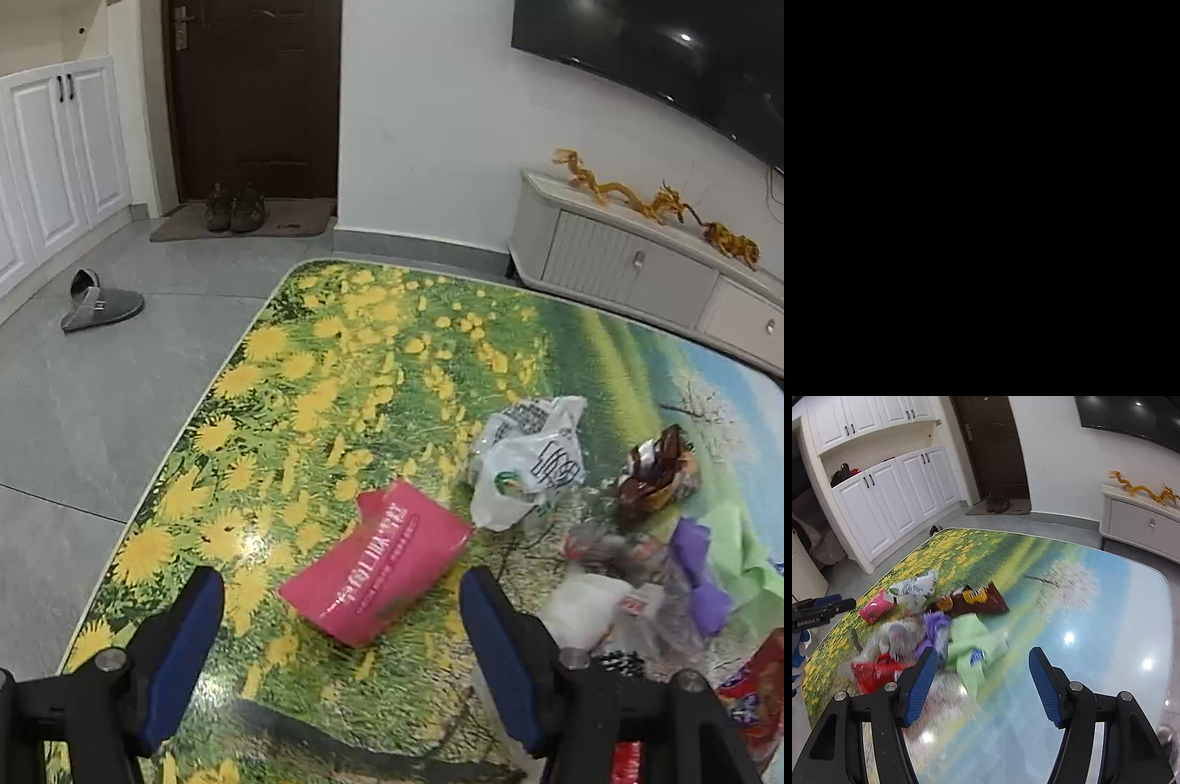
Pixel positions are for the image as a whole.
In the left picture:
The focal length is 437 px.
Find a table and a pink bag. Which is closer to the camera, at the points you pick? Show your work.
Table: pixel (178, 448), depth ~ 24.3 cm
Pink bag: pixel (378, 565), depth ~ 16.2 cm
Compare the depths: 16.2 < 24.3
Answer: pink bag
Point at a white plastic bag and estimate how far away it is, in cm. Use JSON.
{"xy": [534, 463], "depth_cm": 18.2}
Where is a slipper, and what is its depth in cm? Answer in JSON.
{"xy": [100, 306], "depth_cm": 113.2}
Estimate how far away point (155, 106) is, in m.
1.43
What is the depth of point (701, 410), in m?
0.28
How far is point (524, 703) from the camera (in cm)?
6.8
